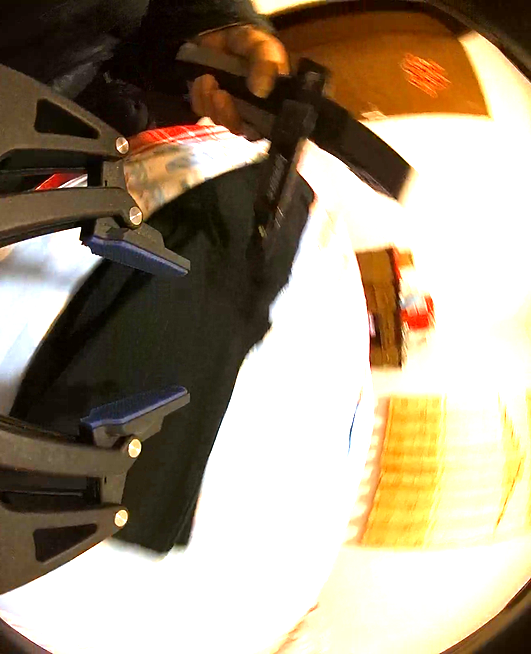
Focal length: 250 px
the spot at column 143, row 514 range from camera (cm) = 12.4
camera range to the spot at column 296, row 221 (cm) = 36.4
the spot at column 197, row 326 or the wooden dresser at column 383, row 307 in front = spot at column 197, row 326
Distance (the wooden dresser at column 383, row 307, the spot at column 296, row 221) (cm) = 220.6
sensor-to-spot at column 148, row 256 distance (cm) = 8.4
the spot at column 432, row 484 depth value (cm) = 150.8
